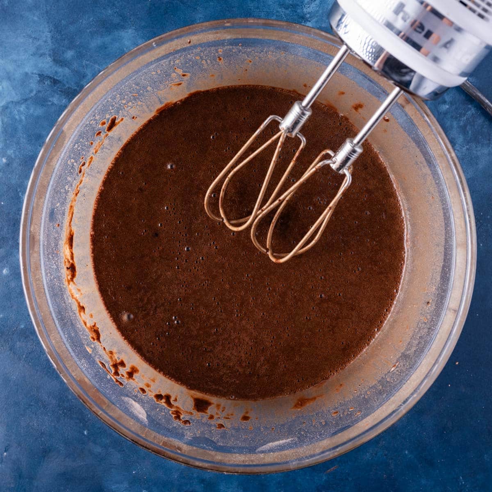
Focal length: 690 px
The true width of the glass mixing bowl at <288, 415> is 10.6 in.
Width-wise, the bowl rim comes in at 10.7 in.
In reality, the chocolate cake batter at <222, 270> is 7.5 in wide.
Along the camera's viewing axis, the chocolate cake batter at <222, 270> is 16.4 in out.
